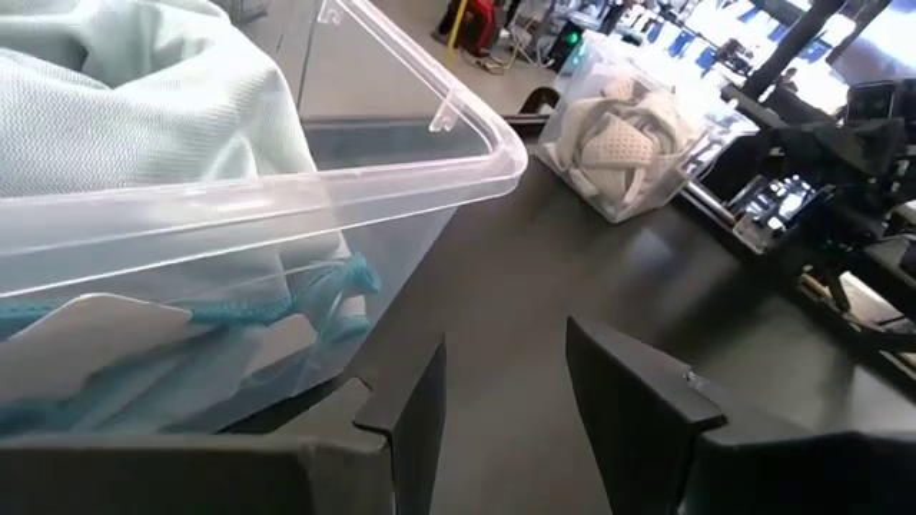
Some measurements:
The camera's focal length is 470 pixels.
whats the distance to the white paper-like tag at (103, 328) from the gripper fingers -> About 9 cm.
